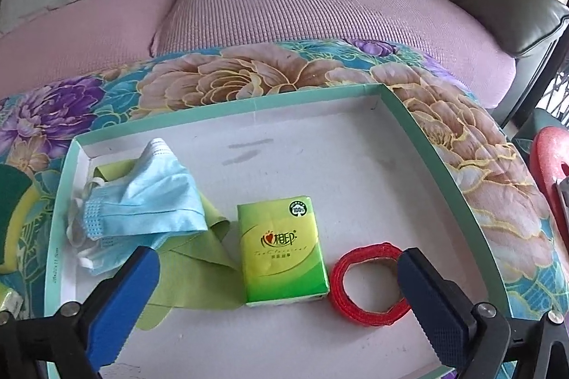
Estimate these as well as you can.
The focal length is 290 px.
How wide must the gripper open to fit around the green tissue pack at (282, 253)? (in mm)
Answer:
45
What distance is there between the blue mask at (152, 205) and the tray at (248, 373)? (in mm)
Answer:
116
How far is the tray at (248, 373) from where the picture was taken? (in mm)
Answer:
133
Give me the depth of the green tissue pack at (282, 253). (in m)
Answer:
0.156
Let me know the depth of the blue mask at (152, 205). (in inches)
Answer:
6.4
